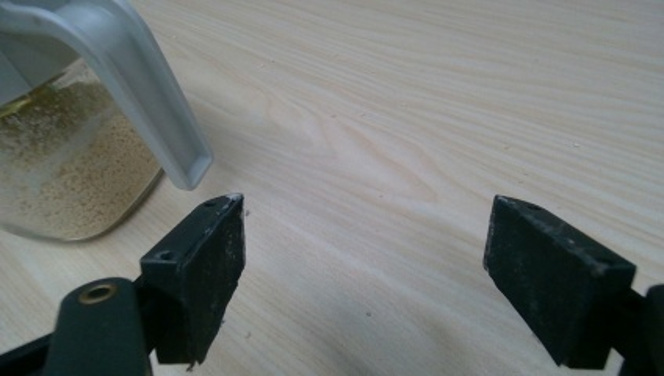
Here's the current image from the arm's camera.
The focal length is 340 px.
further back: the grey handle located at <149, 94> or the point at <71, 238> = The point at <71, 238>
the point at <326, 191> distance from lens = 16.5 cm
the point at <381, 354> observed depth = 11.8 cm
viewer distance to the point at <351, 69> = 23.4 cm
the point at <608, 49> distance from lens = 23.9 cm
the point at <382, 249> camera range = 14.4 cm
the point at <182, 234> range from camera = 7.3 cm
